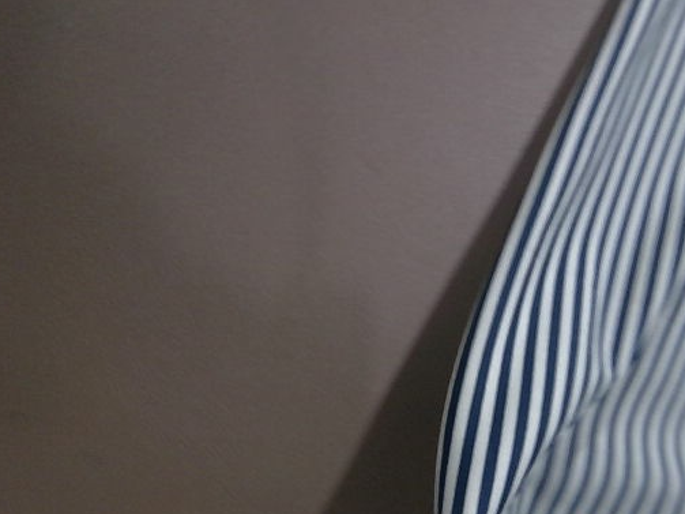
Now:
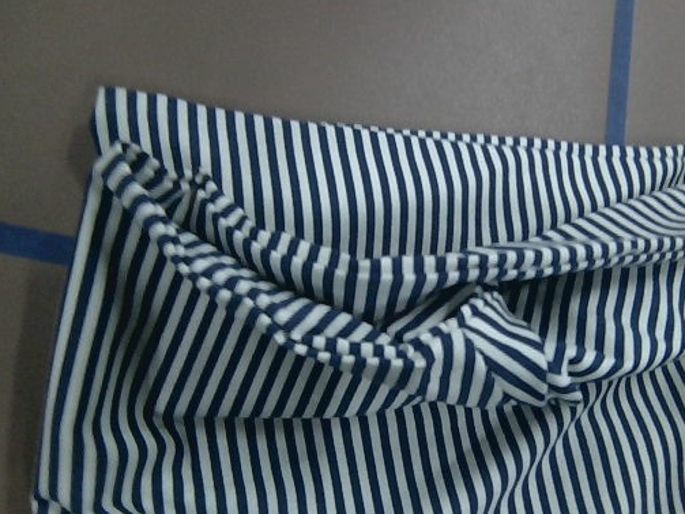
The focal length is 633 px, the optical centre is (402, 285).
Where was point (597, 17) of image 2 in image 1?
out of view
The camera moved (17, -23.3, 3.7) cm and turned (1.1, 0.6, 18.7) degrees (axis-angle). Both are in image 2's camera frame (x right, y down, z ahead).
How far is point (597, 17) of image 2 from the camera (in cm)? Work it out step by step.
Same point in image 1: out of view, so can't triangulate
Depth by eye ≈ 28.8 cm
